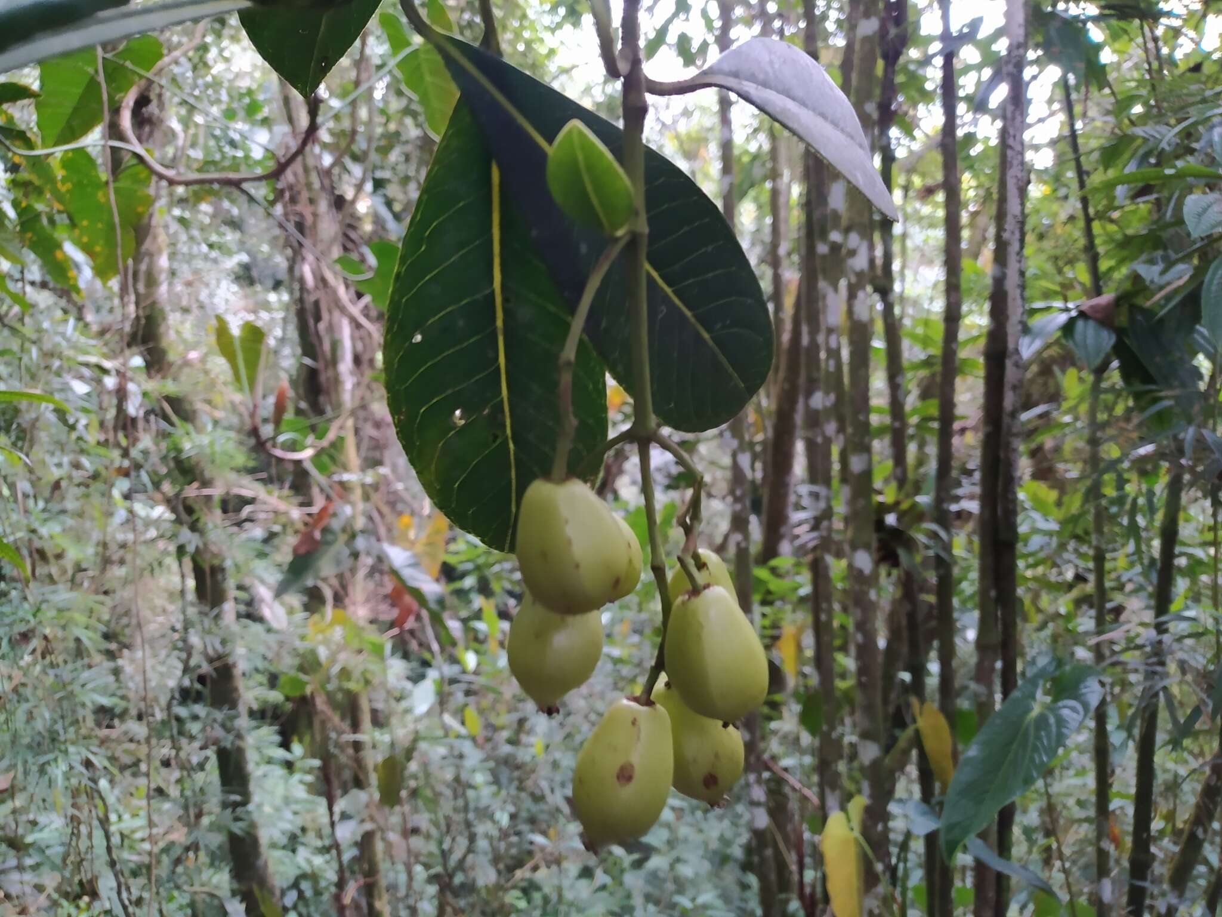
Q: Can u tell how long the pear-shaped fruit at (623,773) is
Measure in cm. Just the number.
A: 4.7
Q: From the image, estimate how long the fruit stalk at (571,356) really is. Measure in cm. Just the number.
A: 7.2
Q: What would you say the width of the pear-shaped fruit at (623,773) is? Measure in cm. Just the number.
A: 3.0
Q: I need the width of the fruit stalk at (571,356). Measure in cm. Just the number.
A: 0.4
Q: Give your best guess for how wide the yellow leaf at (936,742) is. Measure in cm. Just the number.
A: 2.6
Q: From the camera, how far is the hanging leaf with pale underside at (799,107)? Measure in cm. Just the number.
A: 34.4
